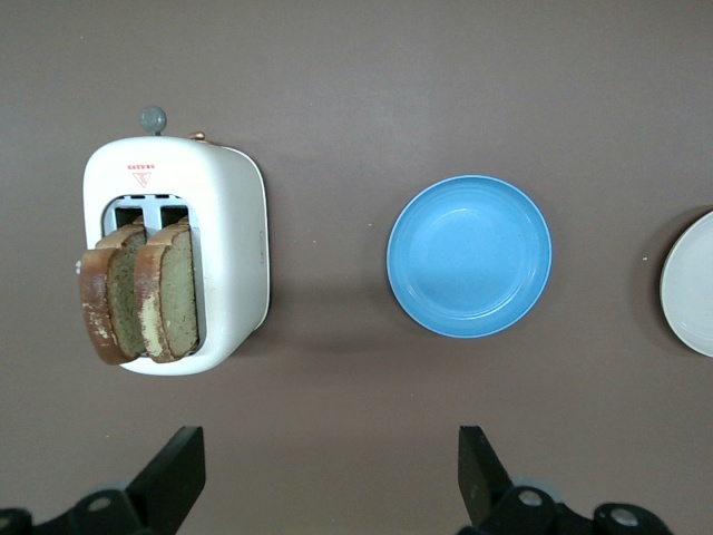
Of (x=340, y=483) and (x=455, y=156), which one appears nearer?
(x=455, y=156)

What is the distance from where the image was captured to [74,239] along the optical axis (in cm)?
54.9

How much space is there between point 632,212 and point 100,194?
0.585 m

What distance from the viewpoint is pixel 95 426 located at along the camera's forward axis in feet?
1.960

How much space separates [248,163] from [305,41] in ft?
0.519

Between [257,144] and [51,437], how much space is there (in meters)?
0.503

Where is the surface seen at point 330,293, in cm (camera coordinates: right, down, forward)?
(-3.8, 2.8, 55.5)

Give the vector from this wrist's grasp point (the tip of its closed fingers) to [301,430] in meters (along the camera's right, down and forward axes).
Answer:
(-0.070, 0.156, 0.427)

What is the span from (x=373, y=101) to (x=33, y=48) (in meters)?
0.408

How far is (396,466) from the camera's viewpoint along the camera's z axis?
23.52 inches

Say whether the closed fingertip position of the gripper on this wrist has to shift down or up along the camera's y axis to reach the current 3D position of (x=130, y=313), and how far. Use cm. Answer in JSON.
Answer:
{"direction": "up", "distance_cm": 2.7}

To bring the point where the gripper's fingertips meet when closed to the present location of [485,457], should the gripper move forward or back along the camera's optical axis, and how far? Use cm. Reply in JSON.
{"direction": "back", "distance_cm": 3.9}

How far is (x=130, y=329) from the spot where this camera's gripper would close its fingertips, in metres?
0.265

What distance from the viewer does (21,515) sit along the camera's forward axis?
9.9 cm

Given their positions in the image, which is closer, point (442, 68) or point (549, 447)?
point (442, 68)

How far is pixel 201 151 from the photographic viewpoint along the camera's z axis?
0.383m

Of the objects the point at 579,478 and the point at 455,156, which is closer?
the point at 455,156

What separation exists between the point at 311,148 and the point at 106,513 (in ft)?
1.546

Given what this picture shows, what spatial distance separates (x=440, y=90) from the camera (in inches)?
20.03

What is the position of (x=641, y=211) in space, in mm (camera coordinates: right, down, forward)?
(347, -75, 529)

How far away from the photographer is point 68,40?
0.507 m

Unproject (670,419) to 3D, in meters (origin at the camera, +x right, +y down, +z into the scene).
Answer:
(0.417, 0.199, 0.576)

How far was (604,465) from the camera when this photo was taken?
59.0cm

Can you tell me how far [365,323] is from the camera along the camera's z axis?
562 millimetres

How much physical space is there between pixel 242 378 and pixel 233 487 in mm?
168
